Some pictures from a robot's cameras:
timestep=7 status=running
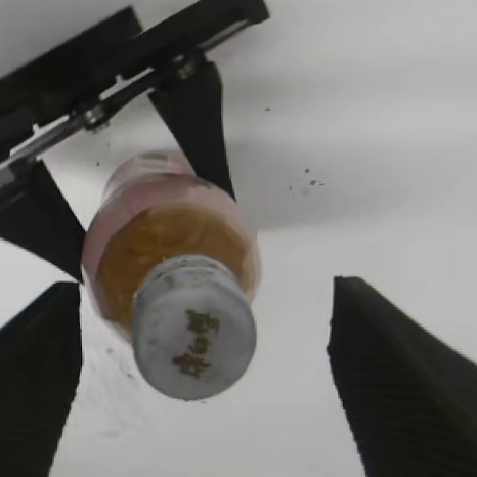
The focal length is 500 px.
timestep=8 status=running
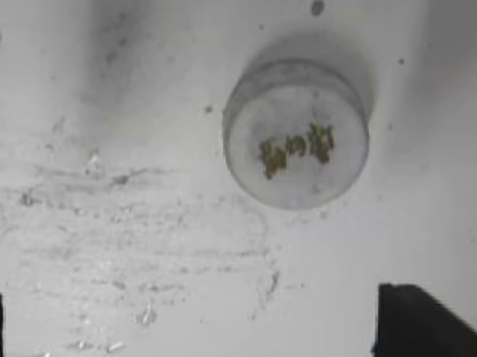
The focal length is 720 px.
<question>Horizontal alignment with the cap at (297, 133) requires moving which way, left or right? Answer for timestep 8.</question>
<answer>Right.</answer>
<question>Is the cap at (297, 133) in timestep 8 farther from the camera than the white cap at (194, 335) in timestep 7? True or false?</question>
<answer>True.</answer>
